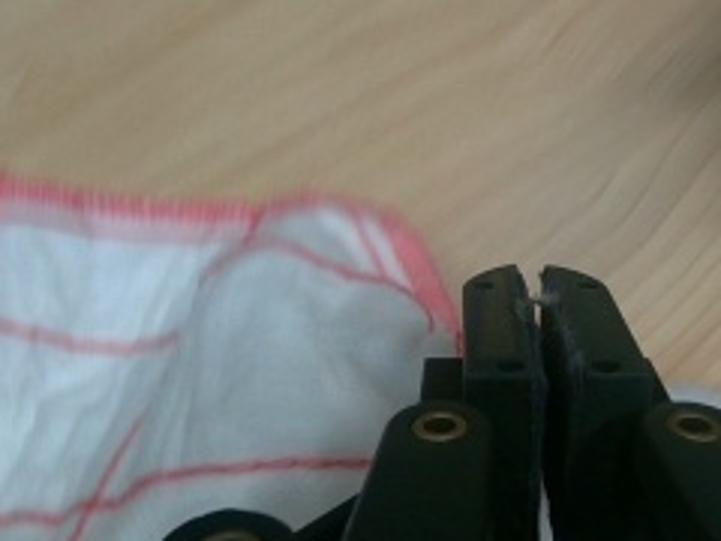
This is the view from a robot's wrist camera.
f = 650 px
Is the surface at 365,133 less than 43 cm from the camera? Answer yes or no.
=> Yes.
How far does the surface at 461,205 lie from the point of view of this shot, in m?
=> 0.19 m.
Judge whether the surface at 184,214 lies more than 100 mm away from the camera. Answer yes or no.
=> Yes.
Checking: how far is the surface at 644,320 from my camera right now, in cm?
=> 16 cm.
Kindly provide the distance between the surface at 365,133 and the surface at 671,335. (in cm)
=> 11 cm.
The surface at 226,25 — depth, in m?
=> 0.23 m.
